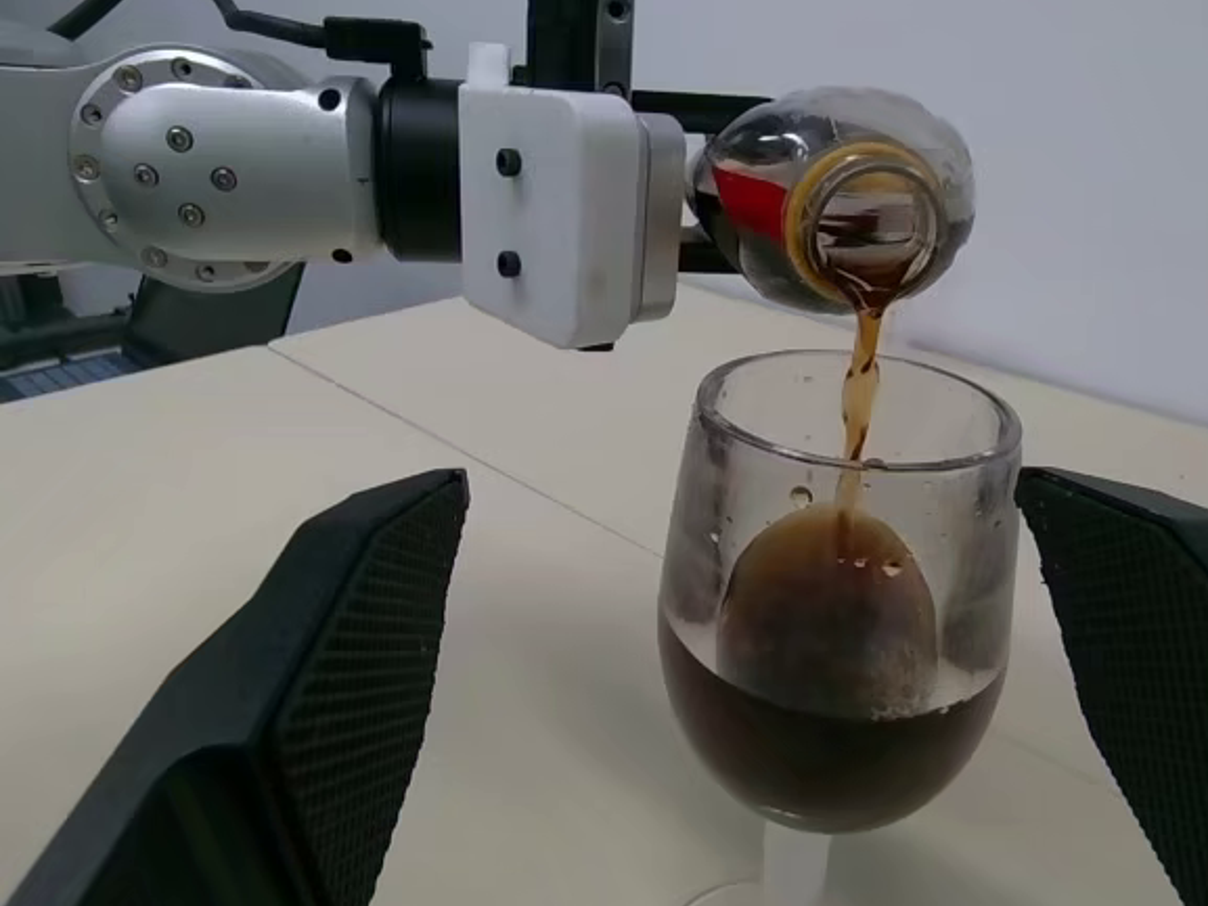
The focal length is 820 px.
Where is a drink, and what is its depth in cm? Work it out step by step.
Position in the image: (825, 743)
Opposite edges: (677, 713), (964, 765)
Apparent size = √((964 − 677)² + (765 − 713)²) = 292 px
Physical size ≈ 5.8 cm
Distance = focal length × physical size ÷ apparent size = 820 × 5.8 ÷ 292 = 16.3 cm
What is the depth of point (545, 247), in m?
0.155
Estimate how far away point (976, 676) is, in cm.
15.4
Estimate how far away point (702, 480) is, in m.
0.157
